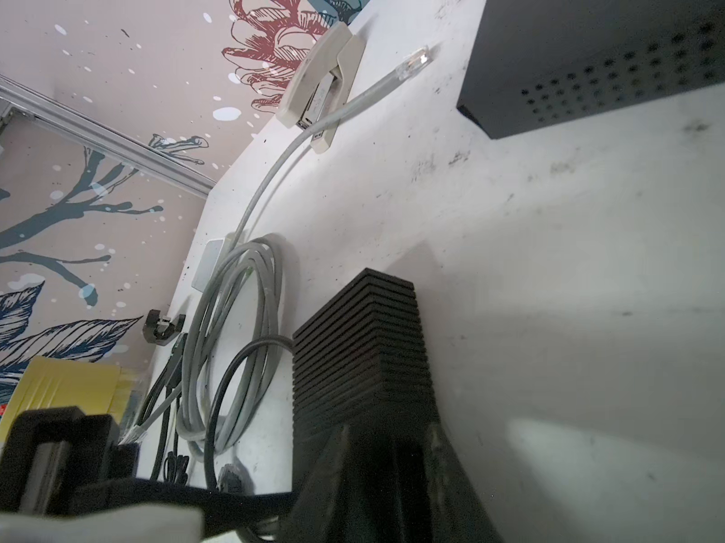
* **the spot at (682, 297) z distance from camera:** 0.07 metres
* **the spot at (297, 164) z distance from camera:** 0.33 metres
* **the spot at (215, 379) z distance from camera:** 0.32 metres
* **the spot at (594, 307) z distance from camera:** 0.08 metres
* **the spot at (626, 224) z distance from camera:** 0.08 metres
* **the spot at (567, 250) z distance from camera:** 0.10 metres
